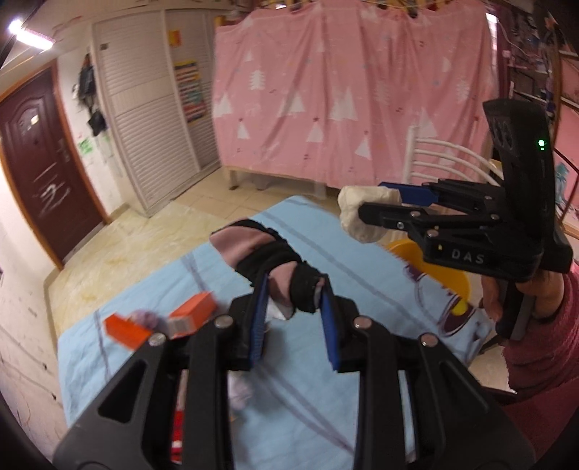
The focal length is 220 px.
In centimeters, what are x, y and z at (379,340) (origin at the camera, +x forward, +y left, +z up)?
(6.7, -3.0, -3.9)

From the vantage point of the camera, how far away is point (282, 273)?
0.386ft

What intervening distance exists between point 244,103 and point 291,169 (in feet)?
2.074

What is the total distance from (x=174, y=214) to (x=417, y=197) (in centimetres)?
202.3

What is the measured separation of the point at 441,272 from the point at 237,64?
1771mm

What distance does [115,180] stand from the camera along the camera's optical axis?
1.769m

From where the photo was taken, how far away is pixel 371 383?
5.0 centimetres

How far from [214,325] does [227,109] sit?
1816mm

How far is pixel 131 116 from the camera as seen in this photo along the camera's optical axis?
134.6cm

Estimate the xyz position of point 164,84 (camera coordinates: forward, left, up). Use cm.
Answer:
(149.6, 119.9, 135.2)

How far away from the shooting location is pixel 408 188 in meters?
0.188

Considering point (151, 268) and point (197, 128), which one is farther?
point (197, 128)

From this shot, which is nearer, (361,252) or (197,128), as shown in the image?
(361,252)

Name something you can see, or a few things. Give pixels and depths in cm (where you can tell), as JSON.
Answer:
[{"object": "pink curtain", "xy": [343, 109], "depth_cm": 120.4}, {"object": "white chair", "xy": [445, 163]}, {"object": "yellow tub", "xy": [434, 271]}, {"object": "paper wad", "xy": [356, 217], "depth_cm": 18.9}, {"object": "blue-clothed table", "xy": [325, 362]}]

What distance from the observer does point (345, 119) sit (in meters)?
1.230

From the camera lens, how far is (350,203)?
189 mm

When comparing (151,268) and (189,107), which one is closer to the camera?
(151,268)

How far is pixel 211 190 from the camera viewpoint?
2064 mm
